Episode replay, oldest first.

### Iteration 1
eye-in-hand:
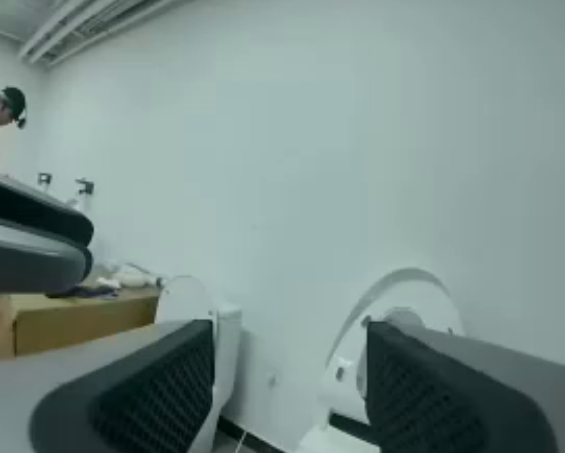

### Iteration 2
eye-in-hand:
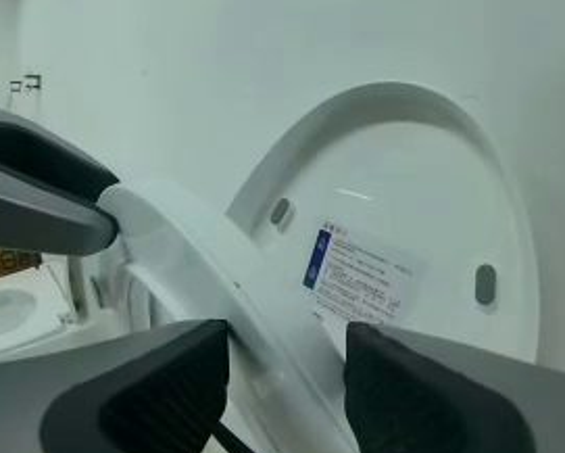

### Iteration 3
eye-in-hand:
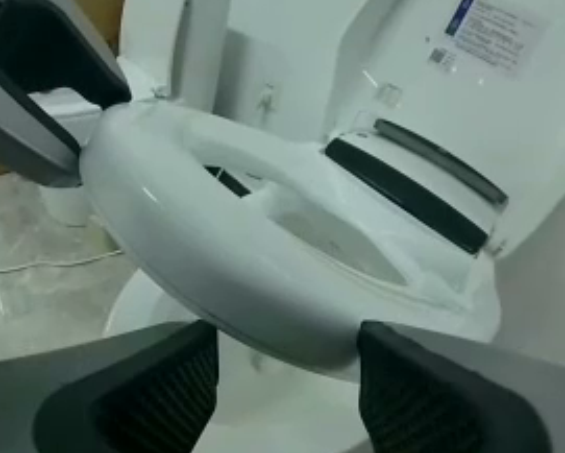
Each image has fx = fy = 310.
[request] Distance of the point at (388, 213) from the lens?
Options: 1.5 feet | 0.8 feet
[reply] 1.5 feet
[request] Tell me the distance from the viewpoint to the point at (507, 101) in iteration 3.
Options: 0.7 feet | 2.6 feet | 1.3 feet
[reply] 1.3 feet
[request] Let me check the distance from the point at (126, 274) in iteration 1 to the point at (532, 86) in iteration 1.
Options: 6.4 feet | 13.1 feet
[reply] 6.4 feet
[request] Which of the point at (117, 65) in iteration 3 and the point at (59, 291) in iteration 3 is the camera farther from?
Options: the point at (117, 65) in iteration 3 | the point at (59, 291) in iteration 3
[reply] the point at (59, 291) in iteration 3
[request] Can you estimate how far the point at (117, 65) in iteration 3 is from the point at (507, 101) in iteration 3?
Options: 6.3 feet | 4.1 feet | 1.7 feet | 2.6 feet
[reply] 1.7 feet
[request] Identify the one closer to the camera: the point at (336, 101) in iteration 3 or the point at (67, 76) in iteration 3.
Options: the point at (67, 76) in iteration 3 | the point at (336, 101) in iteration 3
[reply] the point at (67, 76) in iteration 3
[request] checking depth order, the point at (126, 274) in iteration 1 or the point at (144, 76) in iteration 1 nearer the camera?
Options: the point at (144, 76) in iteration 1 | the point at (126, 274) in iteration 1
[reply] the point at (126, 274) in iteration 1
